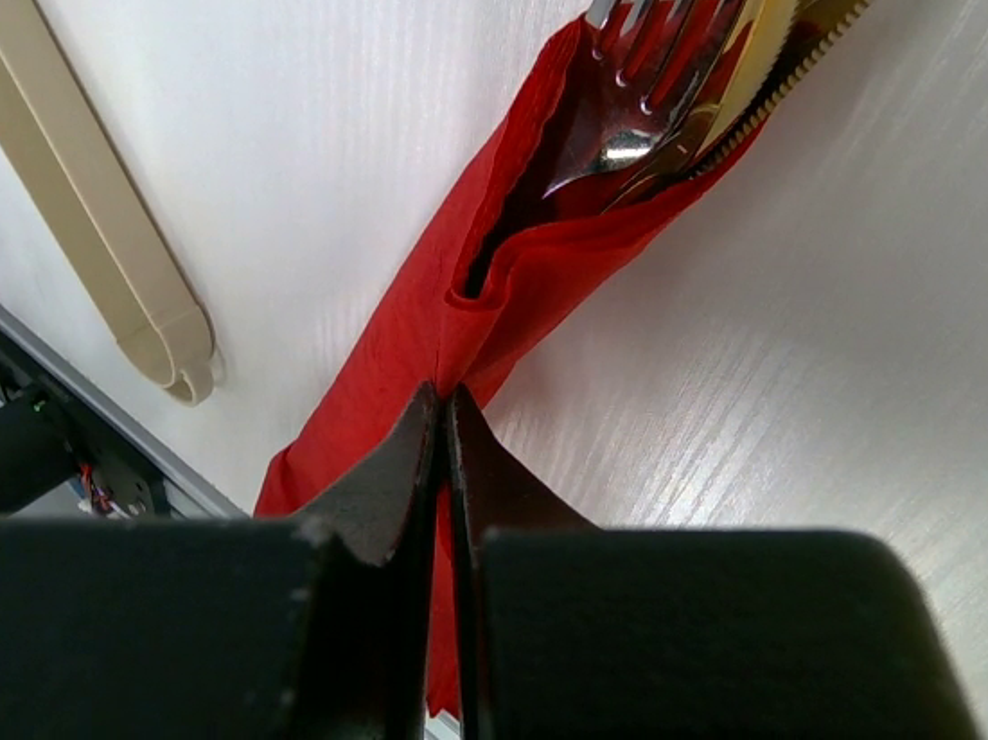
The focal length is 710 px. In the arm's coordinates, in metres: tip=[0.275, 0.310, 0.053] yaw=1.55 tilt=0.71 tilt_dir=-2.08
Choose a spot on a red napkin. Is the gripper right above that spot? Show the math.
Red napkin: pixel (476, 340)
Where the gripper would land: (533, 318)
Gap right in the image ≈ 0.013 m (measured parallel to the ground, though from here the point appears left of the landing spot)
Gap up in the image ≈ 0.021 m (measured parallel to the ground, though from here the point appears below the landing spot)
Image right, in the arm's axes = (cos(yaw), sin(yaw)) = (cos(1.55), sin(1.55)) = (0.021, 1.000)
Image up, in the arm's axes = (-sin(yaw), cos(yaw)) = (-1.000, 0.021)
Move = gap right × image right + gap up × image up = 0.013 × (0.021, 1.000) + 0.021 × (-1.000, 0.021) = (-0.021, 0.013) m
Target = tip + move = (0.275, 0.310) + (-0.021, 0.013) = (0.254, 0.323) m
Distance to move = √((-0.021)² + 0.013²) = 0.025 m
Lined up (within 0.02 m)? 0.025 ≥ 0.02, so no
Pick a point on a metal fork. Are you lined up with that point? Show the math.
Metal fork: pixel (643, 65)
Where the gripper would land: (533, 318)
Gap right in the image ≈ 0.027 m
Gap up in the image ≈ 0.068 m
Image right, in the arm's axes = (cos(yaw), sin(yaw)) = (cos(1.55), sin(1.55)) = (0.021, 1.000)
Image up, in the arm's axes = (-sin(yaw), cos(yaw)) = (-1.000, 0.021)
Move = gap right × image right + gap up × image up = 0.027 × (0.021, 1.000) + 0.068 × (-1.000, 0.021) = (-0.067, 0.028) m
Target = tip + move = (0.275, 0.310) + (-0.067, 0.028) = (0.208, 0.338) m
Distance to move = √((-0.067)² + 0.028²) = 0.073 m
Lined up (within 0.02 m)? 0.073 ≥ 0.02, so no
